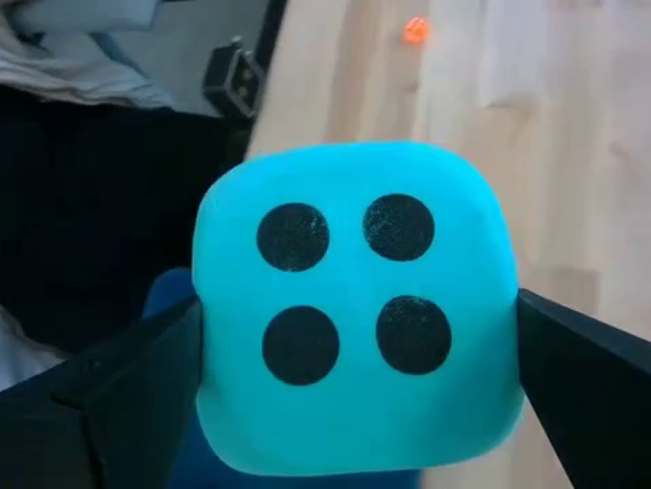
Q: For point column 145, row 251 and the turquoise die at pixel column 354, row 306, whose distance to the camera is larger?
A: point column 145, row 251
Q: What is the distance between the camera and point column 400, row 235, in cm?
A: 10.4 cm
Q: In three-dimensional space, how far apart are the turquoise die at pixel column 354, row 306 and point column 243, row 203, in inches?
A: 1.4 in
